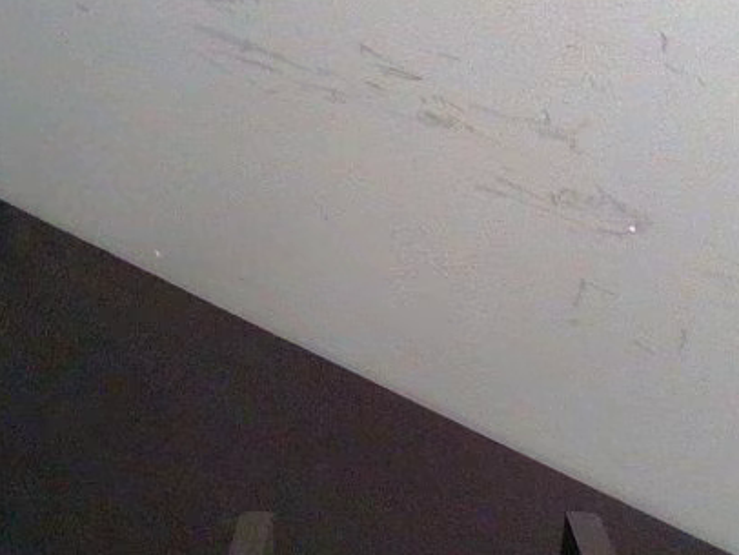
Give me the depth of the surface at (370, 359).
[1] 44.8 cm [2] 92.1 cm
[1] 44.8 cm
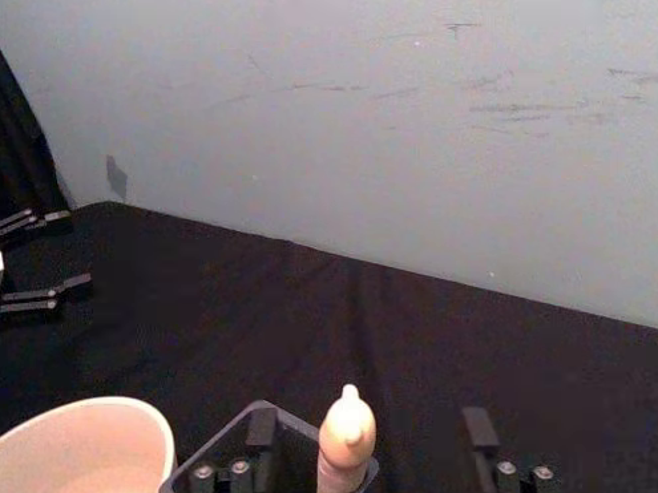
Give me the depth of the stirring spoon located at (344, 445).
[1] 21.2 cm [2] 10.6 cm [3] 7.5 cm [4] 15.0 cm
[4] 15.0 cm
